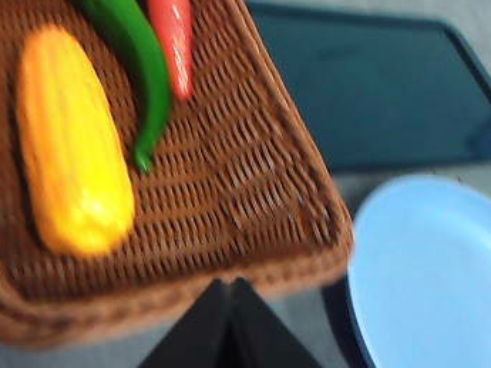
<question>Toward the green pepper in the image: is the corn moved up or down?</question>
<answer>up</answer>
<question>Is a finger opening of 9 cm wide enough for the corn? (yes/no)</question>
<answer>yes</answer>
